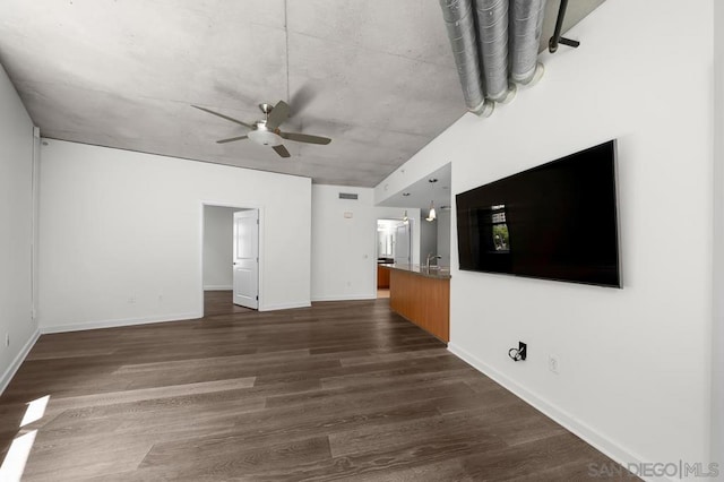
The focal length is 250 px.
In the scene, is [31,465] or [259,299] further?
[259,299]

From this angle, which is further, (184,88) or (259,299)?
(259,299)

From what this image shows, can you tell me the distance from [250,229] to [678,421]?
5.91m

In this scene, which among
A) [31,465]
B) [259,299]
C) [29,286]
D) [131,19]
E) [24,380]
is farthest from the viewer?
[259,299]

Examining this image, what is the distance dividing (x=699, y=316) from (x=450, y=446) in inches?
59.3

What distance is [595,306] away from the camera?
5.46 ft

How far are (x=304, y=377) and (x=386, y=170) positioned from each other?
3.95m

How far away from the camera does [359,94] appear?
8.48 ft

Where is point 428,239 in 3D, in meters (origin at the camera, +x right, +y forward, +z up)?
(2.40, 9.20, 0.06)

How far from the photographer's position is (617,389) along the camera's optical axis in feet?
5.10

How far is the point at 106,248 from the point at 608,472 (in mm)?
6216

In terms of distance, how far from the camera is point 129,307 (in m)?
4.20

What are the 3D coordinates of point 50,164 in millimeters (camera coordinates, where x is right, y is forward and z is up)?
(-4599, 3742, 1127)

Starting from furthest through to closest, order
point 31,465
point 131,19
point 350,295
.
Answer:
1. point 350,295
2. point 131,19
3. point 31,465

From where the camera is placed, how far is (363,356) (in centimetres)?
303

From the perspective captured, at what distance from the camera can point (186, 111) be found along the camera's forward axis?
2.95 m

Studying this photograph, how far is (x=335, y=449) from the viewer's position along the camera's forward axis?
1.63 metres

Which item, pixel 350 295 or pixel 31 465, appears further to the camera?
pixel 350 295

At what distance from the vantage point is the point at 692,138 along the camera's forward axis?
4.08 feet

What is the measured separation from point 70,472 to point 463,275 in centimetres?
339

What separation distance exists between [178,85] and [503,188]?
3.23 meters

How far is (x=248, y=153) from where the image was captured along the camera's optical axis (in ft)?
14.1

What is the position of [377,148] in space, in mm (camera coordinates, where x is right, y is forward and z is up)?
(242, 4016, 1460)
